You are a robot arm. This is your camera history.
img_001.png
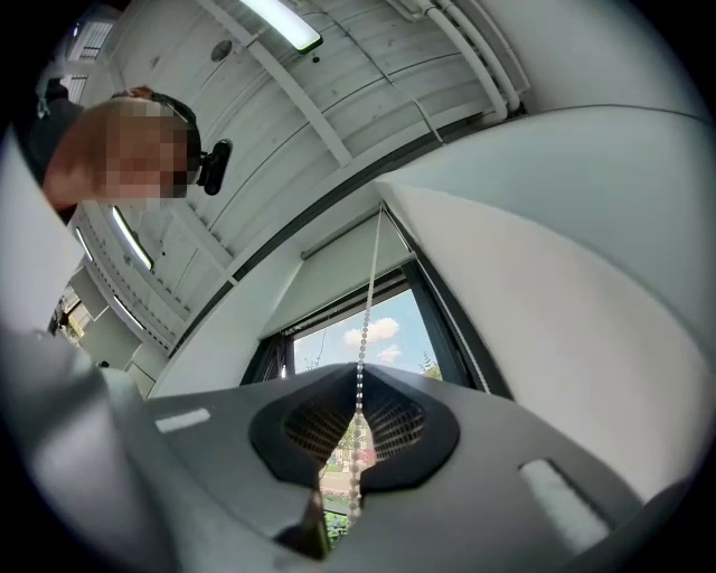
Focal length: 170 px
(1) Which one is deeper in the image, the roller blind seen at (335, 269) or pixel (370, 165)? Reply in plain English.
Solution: The more distant is pixel (370, 165).
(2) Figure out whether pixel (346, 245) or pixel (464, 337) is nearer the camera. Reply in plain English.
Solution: Pixel (464, 337), I think.
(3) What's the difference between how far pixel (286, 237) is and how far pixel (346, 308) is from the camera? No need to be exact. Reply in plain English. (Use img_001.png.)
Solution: About 74cm.
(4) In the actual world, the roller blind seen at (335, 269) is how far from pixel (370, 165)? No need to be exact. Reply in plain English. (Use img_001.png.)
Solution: It comes to 83cm.
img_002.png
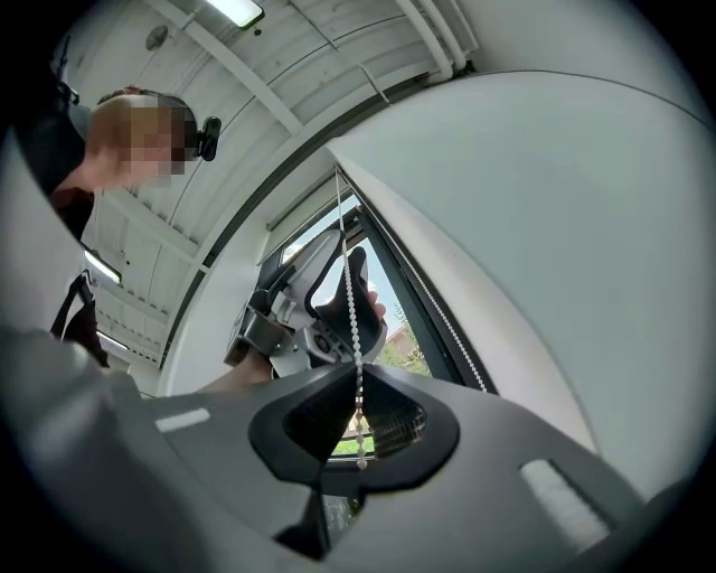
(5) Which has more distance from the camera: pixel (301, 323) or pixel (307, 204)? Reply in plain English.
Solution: Pixel (307, 204) is farther.
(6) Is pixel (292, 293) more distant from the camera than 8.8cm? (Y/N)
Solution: Y.
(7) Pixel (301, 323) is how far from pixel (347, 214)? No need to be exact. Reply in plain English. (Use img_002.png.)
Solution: That's roughly 62cm.
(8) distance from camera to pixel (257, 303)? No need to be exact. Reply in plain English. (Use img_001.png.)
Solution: About 74cm from the camera.
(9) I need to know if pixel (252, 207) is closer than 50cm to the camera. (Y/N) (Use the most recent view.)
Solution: N.
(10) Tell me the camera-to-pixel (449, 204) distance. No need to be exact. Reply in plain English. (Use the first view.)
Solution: 11cm or so.
